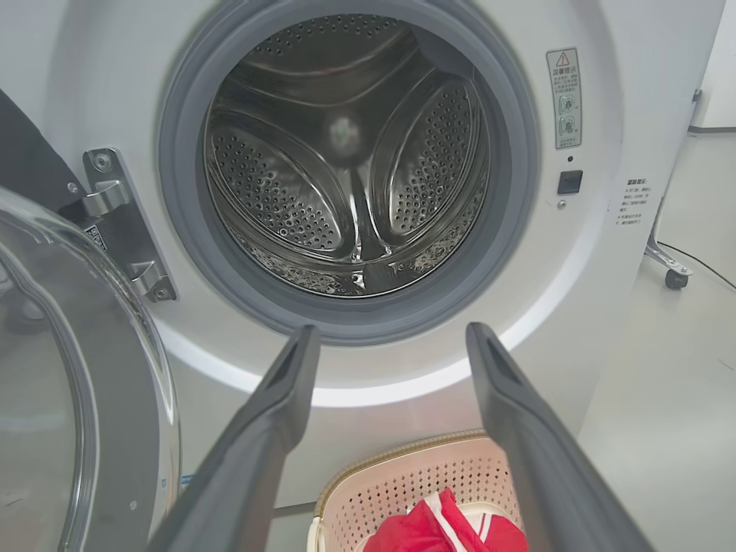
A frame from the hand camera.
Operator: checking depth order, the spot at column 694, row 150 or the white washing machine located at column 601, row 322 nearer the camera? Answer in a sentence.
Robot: In this photo, of the spot at column 694, row 150 and the white washing machine located at column 601, row 322, the one closer to the camera is the white washing machine located at column 601, row 322.
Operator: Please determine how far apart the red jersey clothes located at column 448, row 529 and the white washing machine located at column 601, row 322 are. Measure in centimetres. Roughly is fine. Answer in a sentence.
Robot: The red jersey clothes located at column 448, row 529 and the white washing machine located at column 601, row 322 sit about 28 centimetres from each other.
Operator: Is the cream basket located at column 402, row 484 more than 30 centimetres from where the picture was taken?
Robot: yes
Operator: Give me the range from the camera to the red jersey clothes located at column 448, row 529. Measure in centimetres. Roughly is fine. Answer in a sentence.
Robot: The distance between the lens and the red jersey clothes located at column 448, row 529 is 40 centimetres.
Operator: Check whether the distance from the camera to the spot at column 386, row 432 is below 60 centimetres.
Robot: yes
